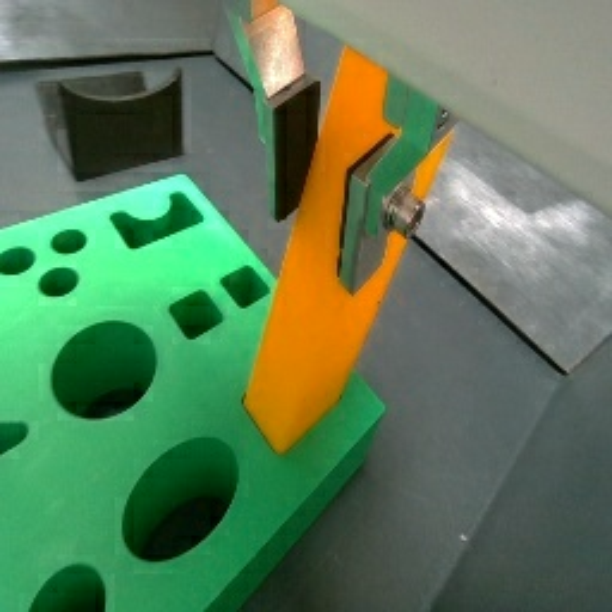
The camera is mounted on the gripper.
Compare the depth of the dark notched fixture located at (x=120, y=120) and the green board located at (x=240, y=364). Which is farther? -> the dark notched fixture
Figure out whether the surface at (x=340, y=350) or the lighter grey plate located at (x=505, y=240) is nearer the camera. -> the surface at (x=340, y=350)
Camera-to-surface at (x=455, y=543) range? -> 24 centimetres
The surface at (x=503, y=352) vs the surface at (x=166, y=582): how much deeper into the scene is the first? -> 20 centimetres
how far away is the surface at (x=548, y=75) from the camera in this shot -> 5 centimetres
